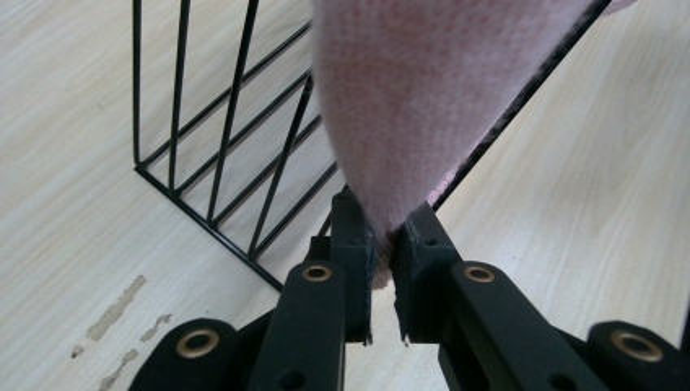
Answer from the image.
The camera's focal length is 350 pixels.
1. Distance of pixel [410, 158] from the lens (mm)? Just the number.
77
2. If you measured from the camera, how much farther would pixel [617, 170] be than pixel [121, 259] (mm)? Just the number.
61
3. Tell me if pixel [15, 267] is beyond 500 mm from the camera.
Nope.
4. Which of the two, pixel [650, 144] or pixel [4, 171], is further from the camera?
pixel [650, 144]
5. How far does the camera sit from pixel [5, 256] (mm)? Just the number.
201
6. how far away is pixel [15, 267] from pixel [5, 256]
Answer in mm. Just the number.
10
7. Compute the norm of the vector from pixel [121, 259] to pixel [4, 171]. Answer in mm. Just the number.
100
